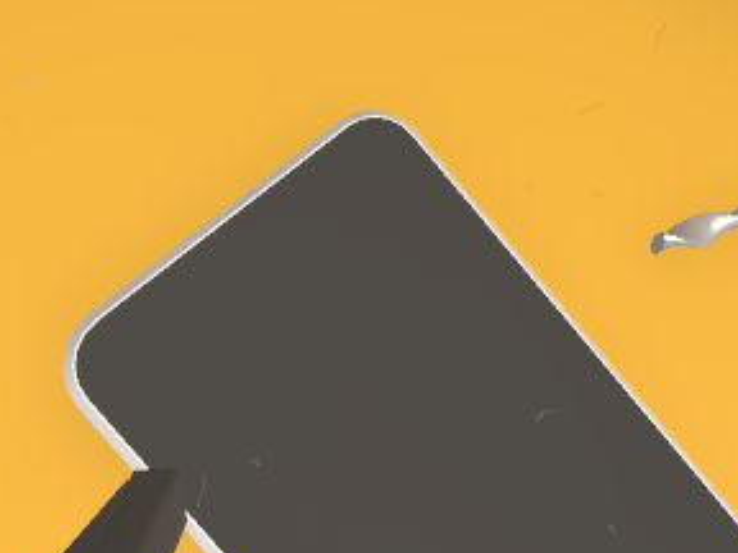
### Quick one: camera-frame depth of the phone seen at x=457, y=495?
15.9 centimeters

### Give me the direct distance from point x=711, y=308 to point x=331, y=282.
8.8 centimeters

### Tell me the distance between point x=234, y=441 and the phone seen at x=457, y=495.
4.1 centimeters

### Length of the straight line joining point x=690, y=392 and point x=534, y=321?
4.4 centimeters

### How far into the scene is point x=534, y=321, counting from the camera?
16.6 centimeters

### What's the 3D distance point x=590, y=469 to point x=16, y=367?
10.4 centimeters

